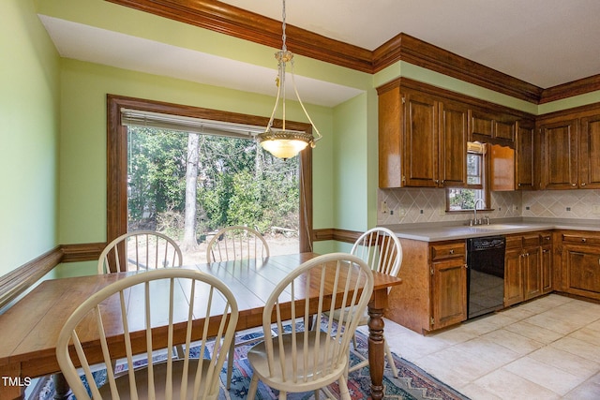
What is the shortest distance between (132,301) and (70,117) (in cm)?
168

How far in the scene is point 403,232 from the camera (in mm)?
2811

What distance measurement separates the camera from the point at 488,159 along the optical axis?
3863mm

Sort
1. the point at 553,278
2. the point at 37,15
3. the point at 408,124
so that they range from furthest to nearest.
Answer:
1. the point at 553,278
2. the point at 408,124
3. the point at 37,15

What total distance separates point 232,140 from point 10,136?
1.70 m

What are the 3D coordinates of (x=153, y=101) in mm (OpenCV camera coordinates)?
(-1229, -824, 2449)

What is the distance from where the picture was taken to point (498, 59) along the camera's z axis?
3018 millimetres

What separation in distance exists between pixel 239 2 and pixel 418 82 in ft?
5.82

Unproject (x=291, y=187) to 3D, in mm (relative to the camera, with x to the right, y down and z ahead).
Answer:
(-97, -133, 3186)

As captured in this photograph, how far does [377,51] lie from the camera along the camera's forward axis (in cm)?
283

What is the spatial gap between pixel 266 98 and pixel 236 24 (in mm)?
811

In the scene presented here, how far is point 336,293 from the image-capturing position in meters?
1.34

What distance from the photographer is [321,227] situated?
3.28 m

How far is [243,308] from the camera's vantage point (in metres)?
1.26

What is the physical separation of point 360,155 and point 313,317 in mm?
1620

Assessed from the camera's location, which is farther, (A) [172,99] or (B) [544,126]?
(B) [544,126]

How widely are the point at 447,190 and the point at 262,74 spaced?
2.56m

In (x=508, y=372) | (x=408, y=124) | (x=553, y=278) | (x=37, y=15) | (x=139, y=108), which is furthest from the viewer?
(x=553, y=278)

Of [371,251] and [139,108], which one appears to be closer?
[139,108]

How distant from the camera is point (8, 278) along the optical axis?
4.30 ft

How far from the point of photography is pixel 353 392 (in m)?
1.83

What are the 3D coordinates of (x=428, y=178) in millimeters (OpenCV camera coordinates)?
(1302, -218, 2953)
